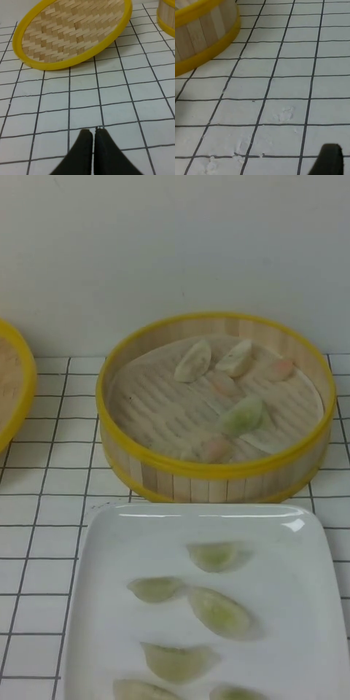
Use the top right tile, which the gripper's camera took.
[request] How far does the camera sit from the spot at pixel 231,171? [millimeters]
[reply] Approximately 317 mm.
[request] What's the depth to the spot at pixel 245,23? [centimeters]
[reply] The spot at pixel 245,23 sits about 54.1 cm away.
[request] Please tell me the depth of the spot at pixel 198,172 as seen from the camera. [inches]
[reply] Roughly 12.7 in.
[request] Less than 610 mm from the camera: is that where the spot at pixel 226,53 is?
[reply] yep
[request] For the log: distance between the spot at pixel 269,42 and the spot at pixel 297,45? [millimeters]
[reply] Looks like 39 mm.
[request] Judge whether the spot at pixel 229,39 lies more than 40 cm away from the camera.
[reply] yep
